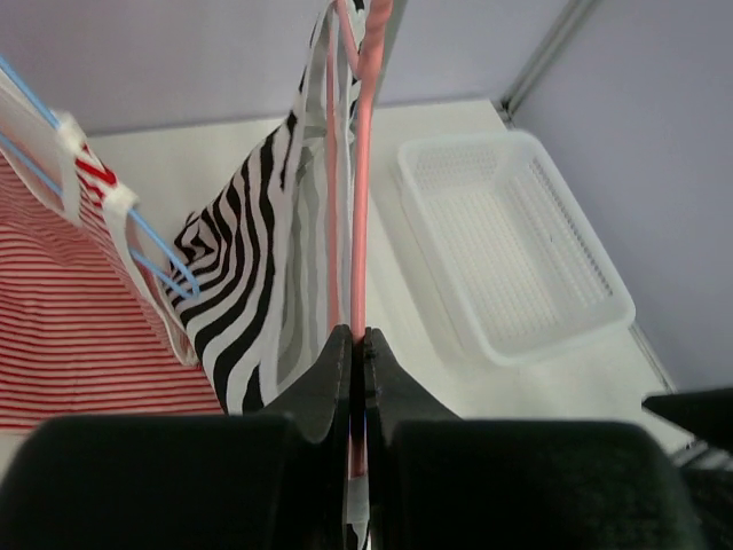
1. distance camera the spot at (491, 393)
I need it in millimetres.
The range from the camera to the spot at (491, 393) is 621 millimetres.
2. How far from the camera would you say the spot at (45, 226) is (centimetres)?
Relative to the camera, the spot at (45, 226) sits at a depth of 47.9 centimetres.
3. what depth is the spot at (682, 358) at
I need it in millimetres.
The distance from the camera to the spot at (682, 358) is 747 millimetres.
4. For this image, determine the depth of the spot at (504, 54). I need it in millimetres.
The camera sees the spot at (504, 54) at a depth of 837 millimetres.
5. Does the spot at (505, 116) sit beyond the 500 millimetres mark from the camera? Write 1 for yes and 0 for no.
1
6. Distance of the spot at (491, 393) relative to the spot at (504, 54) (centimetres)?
Taking depth into account, the spot at (504, 54) and the spot at (491, 393) are 62.9 centimetres apart.
